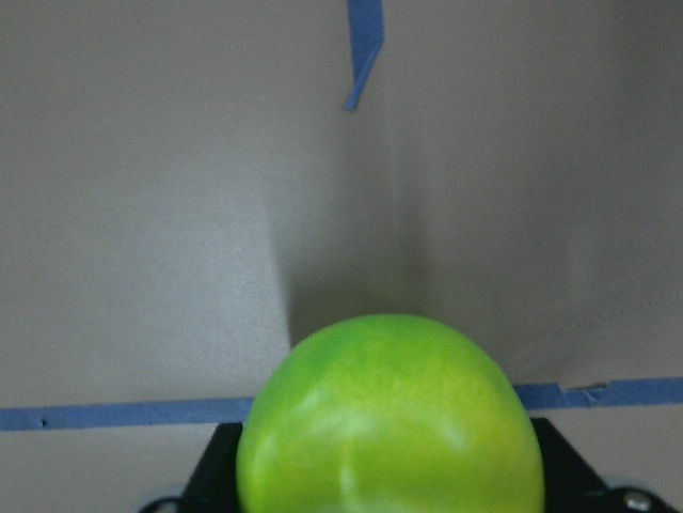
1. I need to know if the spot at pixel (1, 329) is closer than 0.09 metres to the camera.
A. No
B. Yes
A. No
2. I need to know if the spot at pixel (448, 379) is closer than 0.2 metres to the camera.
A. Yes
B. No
A. Yes
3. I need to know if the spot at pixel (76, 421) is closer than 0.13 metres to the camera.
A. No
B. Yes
A. No
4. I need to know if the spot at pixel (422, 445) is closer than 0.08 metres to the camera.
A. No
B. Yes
A. No
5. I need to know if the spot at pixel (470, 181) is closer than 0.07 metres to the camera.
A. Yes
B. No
B. No
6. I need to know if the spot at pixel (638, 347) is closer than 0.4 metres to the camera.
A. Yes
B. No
A. Yes
